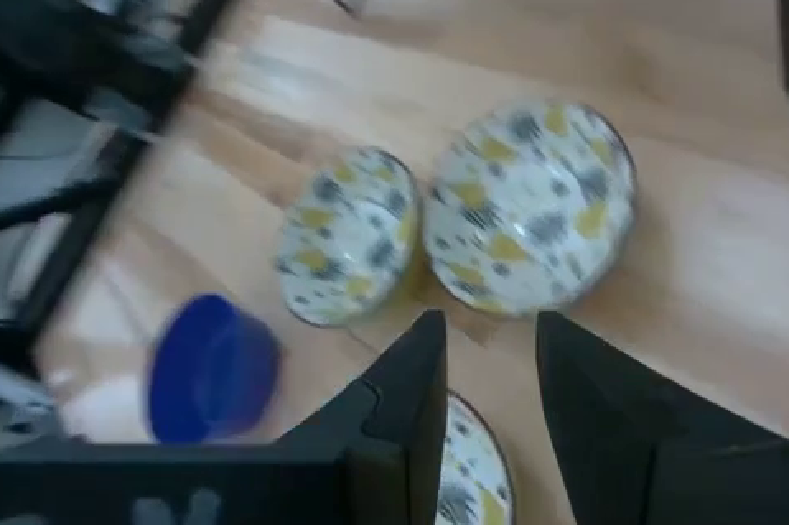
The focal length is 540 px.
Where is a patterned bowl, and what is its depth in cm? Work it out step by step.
Position in the image: (531, 203)
Endpoints: (529, 102), (529, 311)
Apparent size = 311 - 102 = 209 px
True size ~ 11.5 cm
Depth = focal length * true size / apparent size = 540 * 11.5 / 209 = 29.7 cm
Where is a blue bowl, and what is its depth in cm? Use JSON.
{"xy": [213, 376], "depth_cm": 45.7}
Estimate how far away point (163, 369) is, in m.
0.439
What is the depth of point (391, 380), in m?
0.074
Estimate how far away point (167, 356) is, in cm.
43.9
